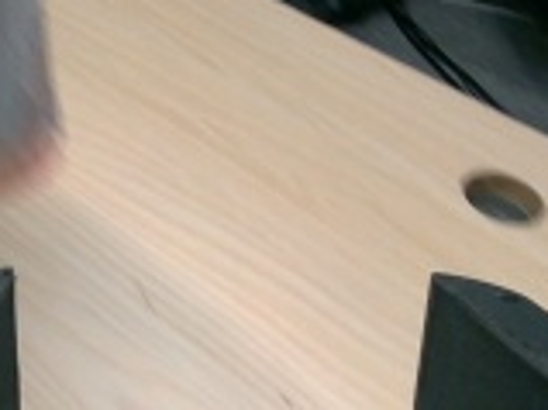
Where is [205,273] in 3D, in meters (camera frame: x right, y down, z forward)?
(-0.037, 0.036, 0.392)

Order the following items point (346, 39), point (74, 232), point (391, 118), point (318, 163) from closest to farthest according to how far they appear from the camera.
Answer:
point (74, 232)
point (318, 163)
point (391, 118)
point (346, 39)

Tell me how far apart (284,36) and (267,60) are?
0.137 ft

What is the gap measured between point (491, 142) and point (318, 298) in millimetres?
200

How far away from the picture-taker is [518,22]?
2093 mm

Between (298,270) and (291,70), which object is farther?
(291,70)

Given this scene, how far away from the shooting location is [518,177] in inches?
19.92

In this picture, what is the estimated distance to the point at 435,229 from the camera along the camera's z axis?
45.3 centimetres

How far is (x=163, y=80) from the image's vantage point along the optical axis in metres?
0.52

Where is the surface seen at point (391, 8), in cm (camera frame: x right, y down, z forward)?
(28.3, -48.9, 200.7)

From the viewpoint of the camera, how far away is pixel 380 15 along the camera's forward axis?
6.543 ft

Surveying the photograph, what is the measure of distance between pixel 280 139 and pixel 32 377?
0.770 feet

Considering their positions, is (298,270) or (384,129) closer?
(298,270)

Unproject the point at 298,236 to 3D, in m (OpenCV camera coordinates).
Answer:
(0.012, 0.018, 0.426)

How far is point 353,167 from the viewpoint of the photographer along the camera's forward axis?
48.4 centimetres

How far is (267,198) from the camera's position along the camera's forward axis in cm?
44.7

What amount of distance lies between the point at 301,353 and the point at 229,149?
158 millimetres

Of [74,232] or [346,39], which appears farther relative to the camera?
[346,39]

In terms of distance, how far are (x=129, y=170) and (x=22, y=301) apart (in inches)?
4.61

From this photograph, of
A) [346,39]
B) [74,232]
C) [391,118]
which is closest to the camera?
[74,232]

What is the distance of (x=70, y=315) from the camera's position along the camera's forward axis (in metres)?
0.35

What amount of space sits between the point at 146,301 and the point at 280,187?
0.406ft

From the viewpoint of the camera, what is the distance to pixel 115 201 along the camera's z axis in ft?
1.38
